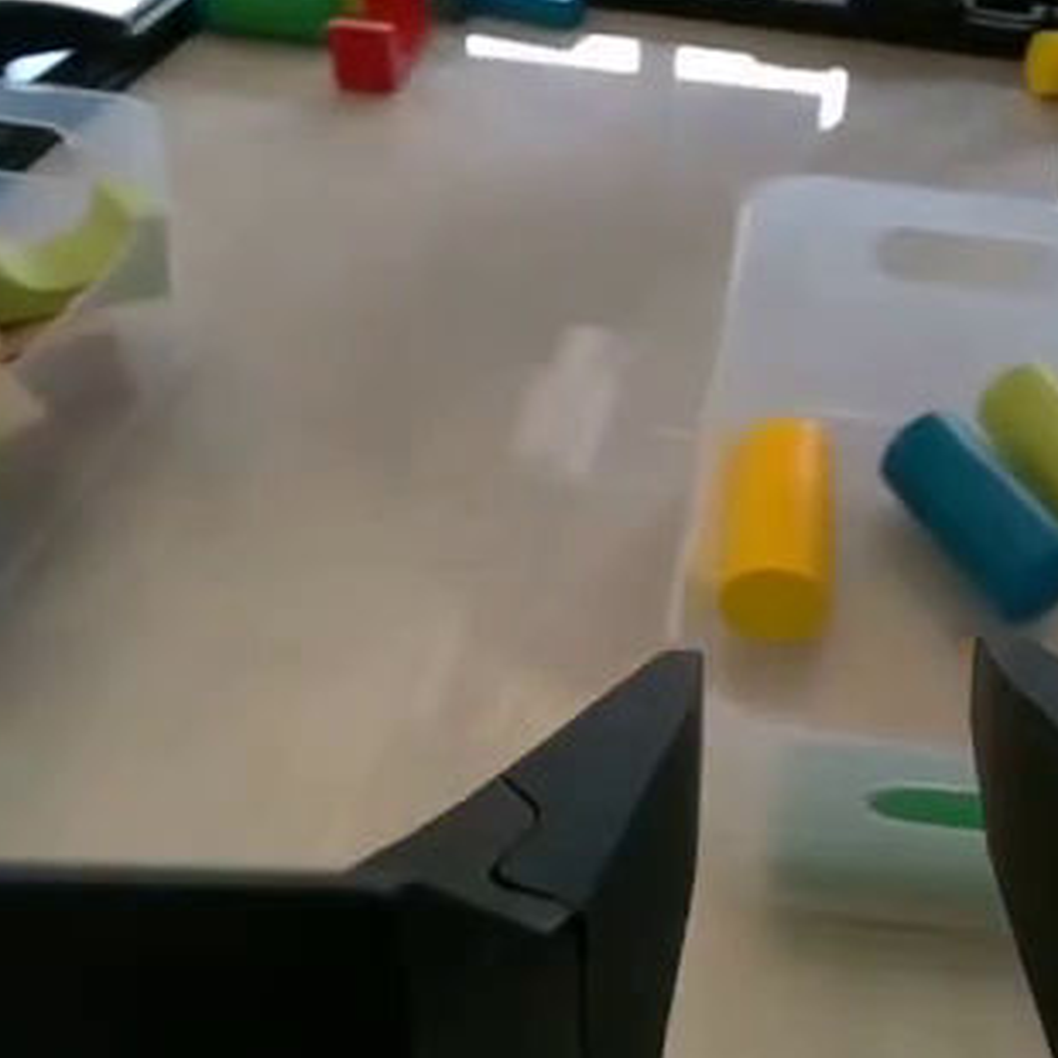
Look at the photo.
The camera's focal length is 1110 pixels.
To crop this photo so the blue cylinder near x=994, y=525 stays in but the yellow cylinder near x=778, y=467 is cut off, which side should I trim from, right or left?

left

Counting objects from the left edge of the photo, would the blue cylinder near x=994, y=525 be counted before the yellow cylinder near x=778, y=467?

no

